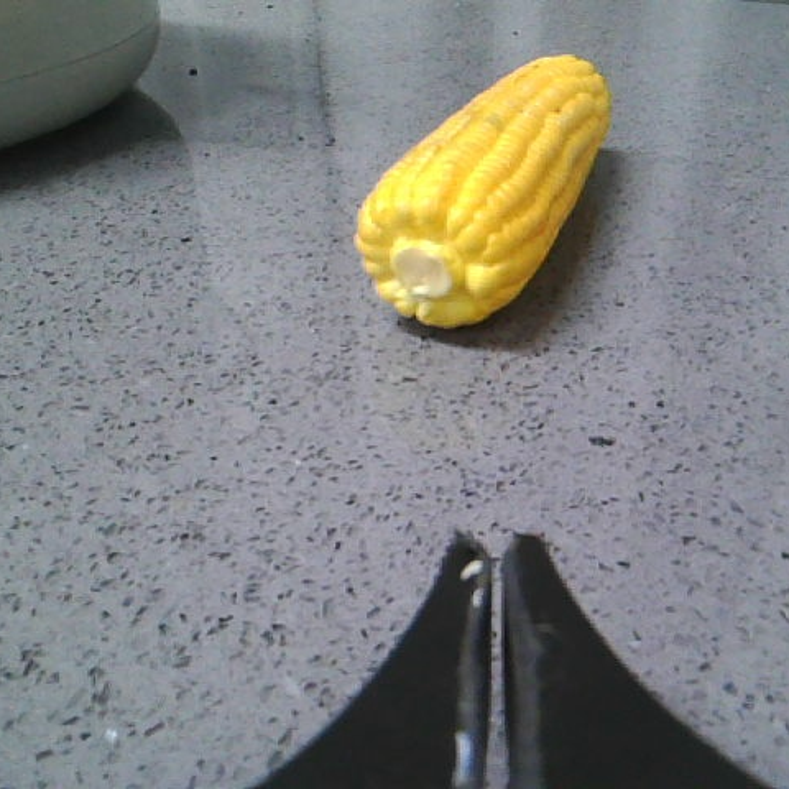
How would the gripper need to translate, in its own coordinates, for its tips to touch the short bright yellow corn cob at (459, 222), in cm?
left 0.7 cm, up 3.5 cm, forward 11.2 cm
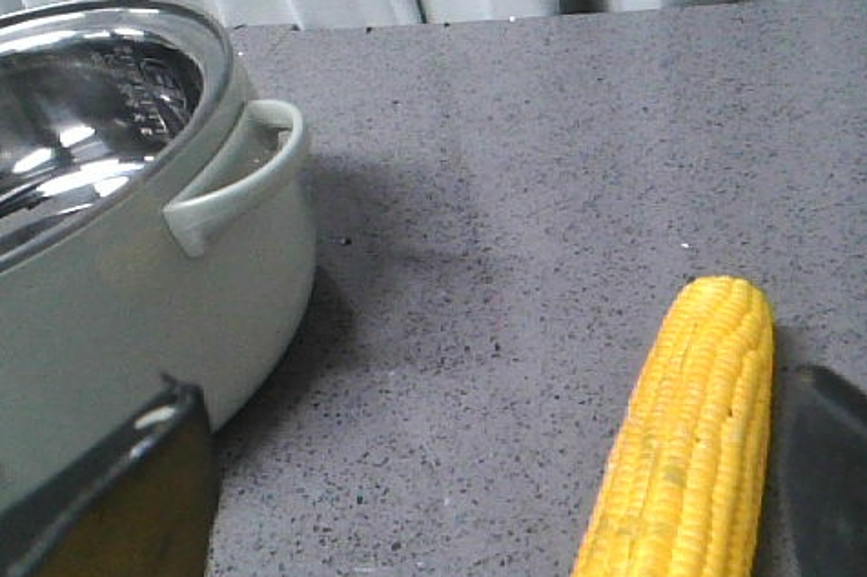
How would the gripper need to translate, in its own coordinates, for its tips to touch the short bright yellow corn cob at (665, 556), in cm?
right 5.3 cm, down 11.9 cm, forward 10.8 cm
